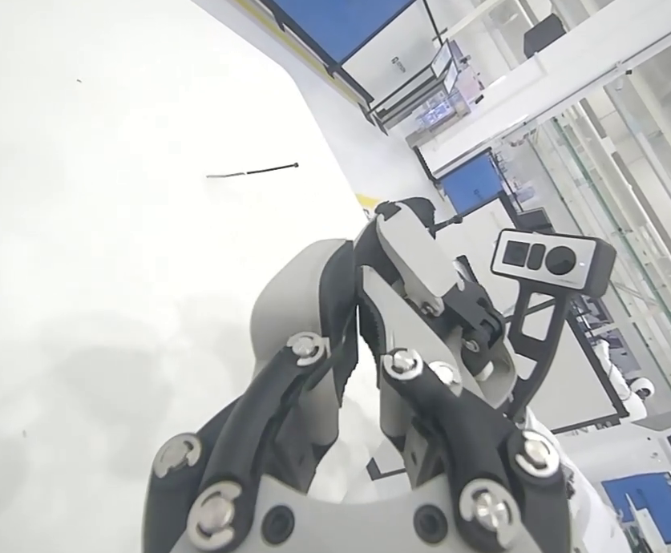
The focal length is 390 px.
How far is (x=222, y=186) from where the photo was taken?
0.35 metres

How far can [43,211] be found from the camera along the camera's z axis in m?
0.21

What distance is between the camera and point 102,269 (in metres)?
0.22

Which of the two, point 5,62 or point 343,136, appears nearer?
point 5,62

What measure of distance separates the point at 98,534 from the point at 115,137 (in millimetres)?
246

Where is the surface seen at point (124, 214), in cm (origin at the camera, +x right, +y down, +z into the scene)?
(-14.2, -4.2, 24.9)

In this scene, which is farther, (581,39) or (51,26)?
(581,39)

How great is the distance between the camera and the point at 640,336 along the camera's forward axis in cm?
436.2

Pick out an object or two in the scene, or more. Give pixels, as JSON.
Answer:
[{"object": "zip tie", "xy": [253, 171]}]

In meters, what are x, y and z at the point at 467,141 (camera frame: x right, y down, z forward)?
(1.283, -1.307, 3.418)

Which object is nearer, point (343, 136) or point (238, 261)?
point (238, 261)

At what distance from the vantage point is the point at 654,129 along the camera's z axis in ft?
12.15

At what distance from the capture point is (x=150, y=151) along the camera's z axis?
0.29 metres

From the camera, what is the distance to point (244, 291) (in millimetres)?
309

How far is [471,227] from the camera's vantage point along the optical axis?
3.501 ft

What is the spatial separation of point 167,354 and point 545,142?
5.36 meters

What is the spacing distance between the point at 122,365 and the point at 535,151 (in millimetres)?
5331

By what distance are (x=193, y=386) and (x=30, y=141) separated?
0.18 m
